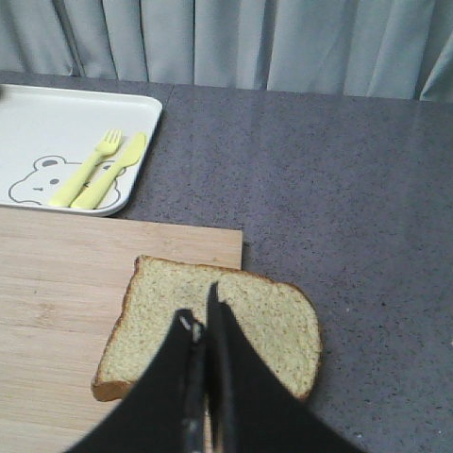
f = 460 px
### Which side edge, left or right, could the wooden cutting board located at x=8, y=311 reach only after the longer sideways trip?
Right

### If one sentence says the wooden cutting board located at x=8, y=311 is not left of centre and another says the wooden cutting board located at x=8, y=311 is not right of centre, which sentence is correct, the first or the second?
The second

